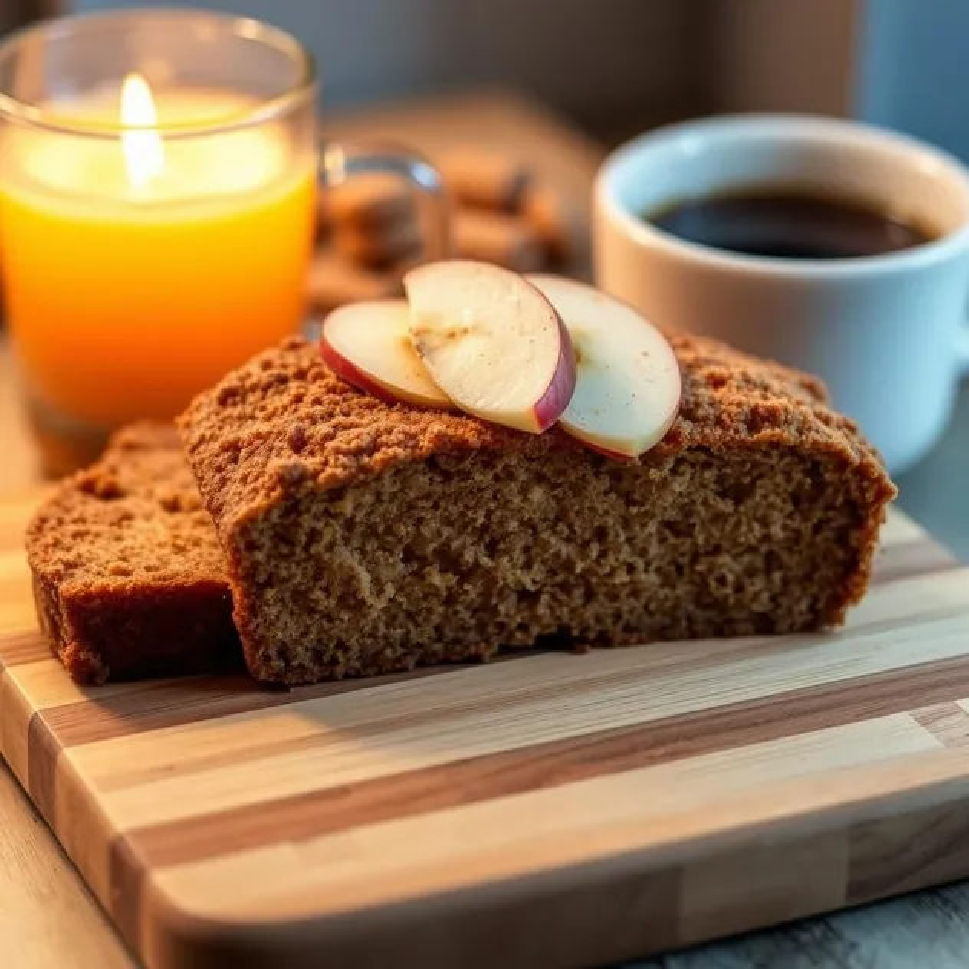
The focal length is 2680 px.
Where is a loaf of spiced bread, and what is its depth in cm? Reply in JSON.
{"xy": [523, 518], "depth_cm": 55.0}
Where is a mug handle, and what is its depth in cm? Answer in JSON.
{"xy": [393, 164], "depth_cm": 66.3}
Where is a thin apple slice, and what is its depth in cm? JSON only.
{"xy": [615, 371], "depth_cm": 54.9}
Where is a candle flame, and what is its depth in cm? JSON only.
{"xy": [143, 138], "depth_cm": 60.7}
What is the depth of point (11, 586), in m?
0.575
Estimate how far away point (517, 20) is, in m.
0.853
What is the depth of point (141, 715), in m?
0.536
